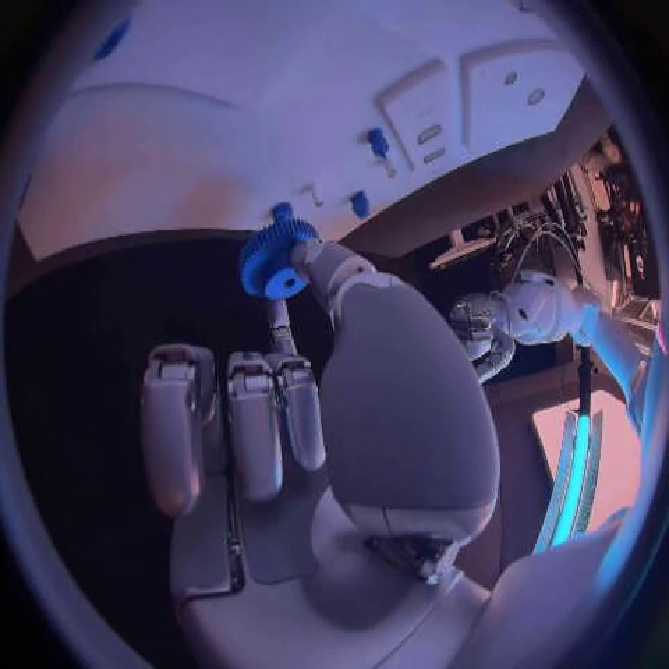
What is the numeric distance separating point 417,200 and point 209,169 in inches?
11.59

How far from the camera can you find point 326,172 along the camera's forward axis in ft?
0.501

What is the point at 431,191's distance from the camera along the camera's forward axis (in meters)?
0.242

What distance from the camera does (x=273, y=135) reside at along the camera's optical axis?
0.317ft

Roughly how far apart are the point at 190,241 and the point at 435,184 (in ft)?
1.074

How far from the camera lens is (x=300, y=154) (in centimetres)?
12.1

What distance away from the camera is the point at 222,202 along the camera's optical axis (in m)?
0.133

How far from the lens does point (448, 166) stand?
0.176 metres

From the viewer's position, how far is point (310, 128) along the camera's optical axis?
0.102m

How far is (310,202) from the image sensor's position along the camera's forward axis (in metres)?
0.192

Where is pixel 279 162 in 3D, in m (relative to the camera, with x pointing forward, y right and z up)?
(0.122, -0.040, 0.107)

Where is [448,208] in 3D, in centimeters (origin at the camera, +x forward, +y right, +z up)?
(32.5, 25.5, 21.5)

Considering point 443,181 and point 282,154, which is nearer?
point 282,154

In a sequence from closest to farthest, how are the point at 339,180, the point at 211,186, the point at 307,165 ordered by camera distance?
the point at 211,186, the point at 307,165, the point at 339,180

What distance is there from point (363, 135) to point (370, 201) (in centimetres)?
11.5

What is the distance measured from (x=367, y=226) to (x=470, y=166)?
0.191 meters

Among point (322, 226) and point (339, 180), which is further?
point (322, 226)
